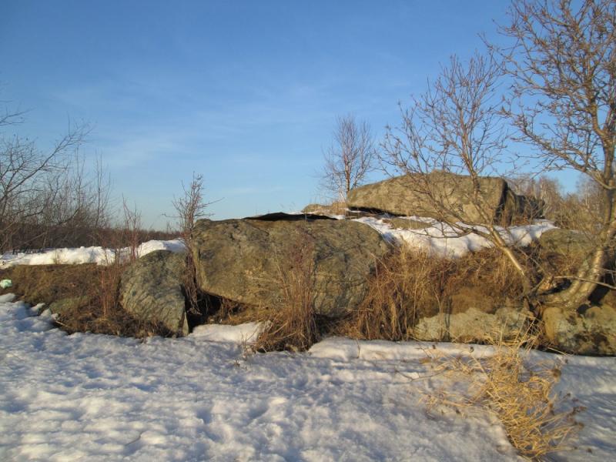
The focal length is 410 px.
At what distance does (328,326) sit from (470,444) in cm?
243

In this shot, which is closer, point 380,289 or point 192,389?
point 192,389

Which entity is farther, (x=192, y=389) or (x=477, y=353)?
(x=477, y=353)

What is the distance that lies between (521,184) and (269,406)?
4.33m

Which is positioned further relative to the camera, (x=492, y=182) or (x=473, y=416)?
(x=492, y=182)

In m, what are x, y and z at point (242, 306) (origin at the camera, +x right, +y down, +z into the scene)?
(-0.87, 1.01, 5.46)

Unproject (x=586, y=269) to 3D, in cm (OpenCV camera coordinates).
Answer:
(326, 46, 477)

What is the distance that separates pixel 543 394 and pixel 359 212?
6.23m

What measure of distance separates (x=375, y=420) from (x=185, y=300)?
3.21 meters

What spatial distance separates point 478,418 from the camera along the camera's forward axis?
305 cm

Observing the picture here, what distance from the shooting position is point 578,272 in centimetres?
484

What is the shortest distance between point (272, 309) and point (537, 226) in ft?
14.7

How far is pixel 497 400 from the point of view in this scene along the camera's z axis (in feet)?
9.66

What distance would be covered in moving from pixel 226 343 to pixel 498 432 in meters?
2.99

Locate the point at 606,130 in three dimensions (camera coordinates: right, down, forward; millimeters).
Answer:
(3241, -1091, 4418)

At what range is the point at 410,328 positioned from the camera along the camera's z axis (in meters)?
5.00

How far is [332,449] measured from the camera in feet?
8.76

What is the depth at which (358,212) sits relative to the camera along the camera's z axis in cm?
876

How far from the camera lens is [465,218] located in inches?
222

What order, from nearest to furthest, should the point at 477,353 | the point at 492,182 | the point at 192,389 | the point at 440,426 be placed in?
1. the point at 440,426
2. the point at 192,389
3. the point at 477,353
4. the point at 492,182

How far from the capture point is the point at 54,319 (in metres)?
5.37

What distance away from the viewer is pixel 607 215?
4598 millimetres

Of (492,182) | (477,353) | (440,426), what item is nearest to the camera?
(440,426)
